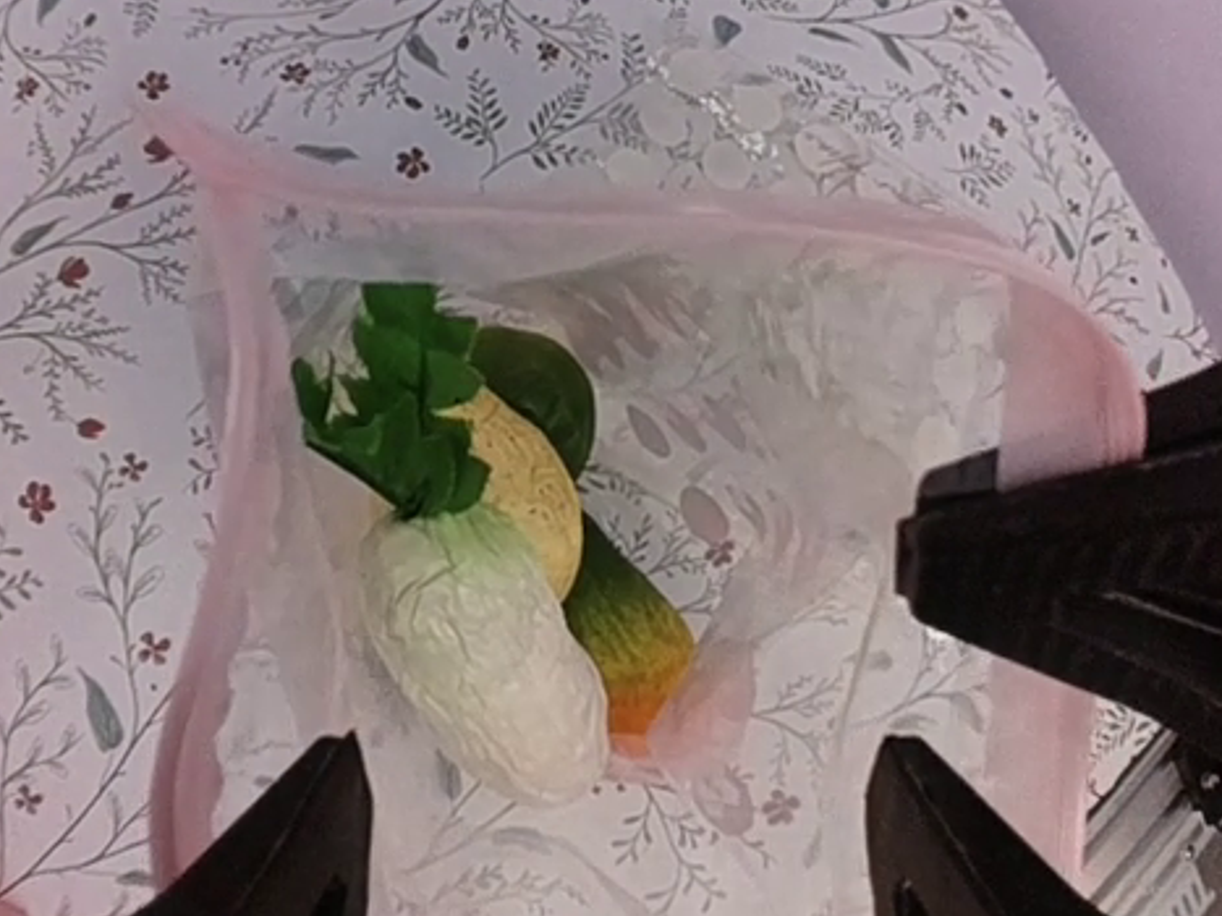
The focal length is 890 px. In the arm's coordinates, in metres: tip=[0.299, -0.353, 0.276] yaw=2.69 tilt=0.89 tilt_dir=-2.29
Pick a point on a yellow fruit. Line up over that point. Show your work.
Yellow fruit: pixel (529, 488)
Where the gripper would land: (453, 730)
Gap right in the image ≈ 0.026 m
Gap up in the image ≈ 0.075 m
Image right, in the arm's axes = (cos(yaw), sin(yaw)) = (cos(2.69), sin(2.69)) = (-0.900, 0.436)
Image up, in the arm's axes = (-sin(yaw), cos(yaw)) = (-0.436, -0.900)
Move = gap right * image right + gap up * image up = 0.026 * (-0.900, 0.436) + 0.075 * (-0.436, -0.900) = (-0.056, -0.056) m
New position = tip + move = (0.299, -0.353) + (-0.056, -0.056) = (0.243, -0.409) m
Length of the move = sqrt((-0.056)^2 + (-0.056)^2) = 0.079 m
Lined up to begin with (within 0.02 m)? 0.079 >= 0.02, so no
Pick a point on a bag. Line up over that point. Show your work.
Bag: pixel (791, 354)
Where the gripper would land: (453, 730)
Gap right in the image ≈ 0.177 m
Gap up in the image ≈ 0.175 m
Image right, in the arm's axes = (cos(yaw), sin(yaw)) = (cos(2.69), sin(2.69)) = (-0.900, 0.436)
Image up, in the arm's axes = (-sin(yaw), cos(yaw)) = (-0.436, -0.900)
Move = gap right * image right + gap up * image up = 0.177 * (-0.900, 0.436) + 0.175 * (-0.436, -0.900) = (-0.236, -0.080) m
New position = tip + move = (0.299, -0.353) + (-0.236, -0.080) = (0.063, -0.433) m
Length of the move = sqrt((-0.236)^2 + (-0.080)^2) = 0.249 m
Lined up to begin with (within 0.02 m)? 0.249 >= 0.02, so no
